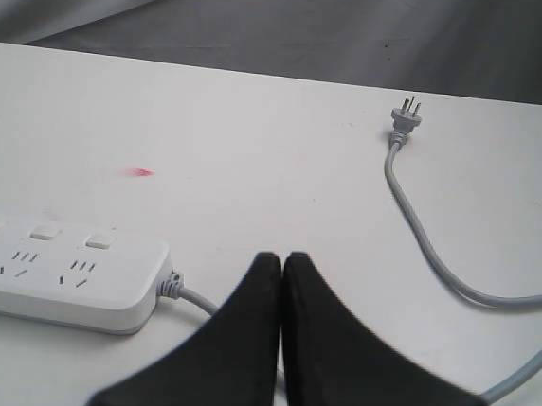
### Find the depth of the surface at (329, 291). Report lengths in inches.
3.8 in.

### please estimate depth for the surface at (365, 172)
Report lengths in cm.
48.0 cm.

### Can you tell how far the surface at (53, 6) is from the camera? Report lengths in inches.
45.8 in.

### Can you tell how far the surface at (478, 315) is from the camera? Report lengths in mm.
340 mm.

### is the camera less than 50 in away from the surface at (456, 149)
Yes.

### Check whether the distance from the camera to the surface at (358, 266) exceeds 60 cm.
No.

